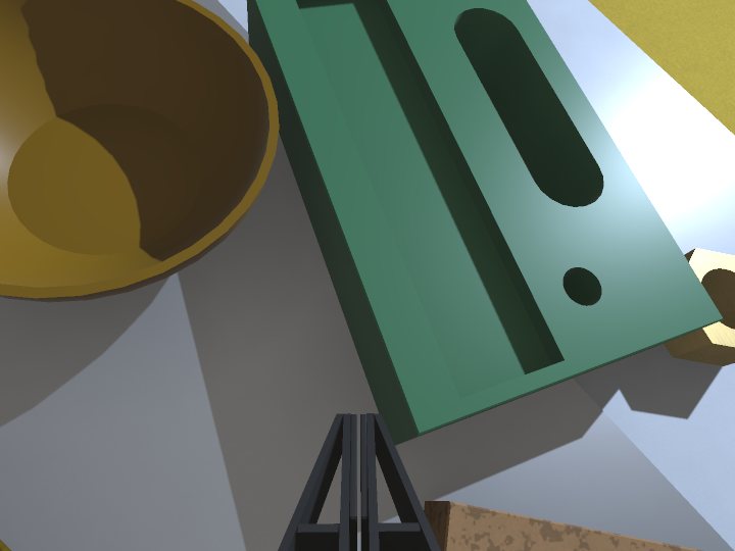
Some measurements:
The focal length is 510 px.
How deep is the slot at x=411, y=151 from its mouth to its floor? About 7 mm.
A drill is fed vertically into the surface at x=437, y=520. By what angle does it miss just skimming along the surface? About 0°.
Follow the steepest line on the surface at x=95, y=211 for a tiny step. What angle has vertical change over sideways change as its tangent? About 0°.
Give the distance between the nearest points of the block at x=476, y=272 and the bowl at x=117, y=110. About 6 mm.
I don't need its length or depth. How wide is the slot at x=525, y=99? About 28 mm.
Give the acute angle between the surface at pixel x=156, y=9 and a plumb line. About 13°.
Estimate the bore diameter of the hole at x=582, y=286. About 13 mm.
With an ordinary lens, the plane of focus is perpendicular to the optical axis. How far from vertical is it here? About 64°.
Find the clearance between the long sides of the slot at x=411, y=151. About 36 mm.
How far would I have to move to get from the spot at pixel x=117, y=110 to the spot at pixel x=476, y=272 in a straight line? About 147 mm.
